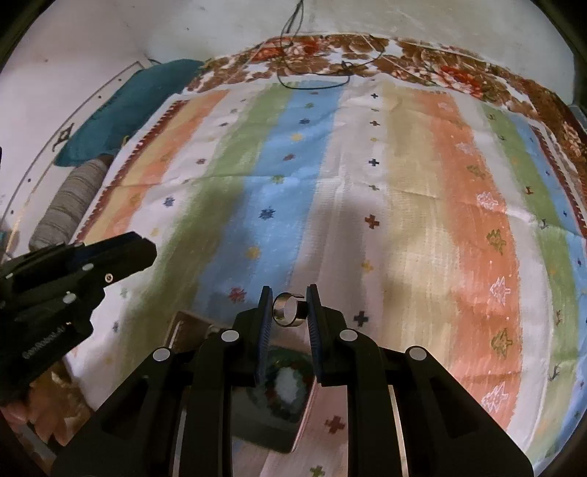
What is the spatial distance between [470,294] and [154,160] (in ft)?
2.159

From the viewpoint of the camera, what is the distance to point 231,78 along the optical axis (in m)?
0.608

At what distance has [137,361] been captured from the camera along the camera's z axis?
21.7 centimetres

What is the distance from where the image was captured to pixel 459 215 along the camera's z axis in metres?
0.240

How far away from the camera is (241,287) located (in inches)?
10.19

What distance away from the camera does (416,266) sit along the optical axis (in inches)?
8.85

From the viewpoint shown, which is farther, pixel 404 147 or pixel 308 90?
pixel 308 90

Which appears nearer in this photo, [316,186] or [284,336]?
[284,336]

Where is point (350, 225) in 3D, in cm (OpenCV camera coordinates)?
(6.9, -1.7, 26.5)

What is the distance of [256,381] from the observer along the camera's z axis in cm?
6.6

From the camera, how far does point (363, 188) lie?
28.9 centimetres

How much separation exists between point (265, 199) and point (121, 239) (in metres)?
0.223

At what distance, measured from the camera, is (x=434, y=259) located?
0.224 m

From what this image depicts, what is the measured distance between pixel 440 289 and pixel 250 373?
22.8 cm

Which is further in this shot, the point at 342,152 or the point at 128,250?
the point at 342,152

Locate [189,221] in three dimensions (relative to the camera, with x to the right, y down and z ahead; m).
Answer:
(-0.160, -0.029, 0.324)

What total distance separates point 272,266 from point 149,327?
0.623 ft
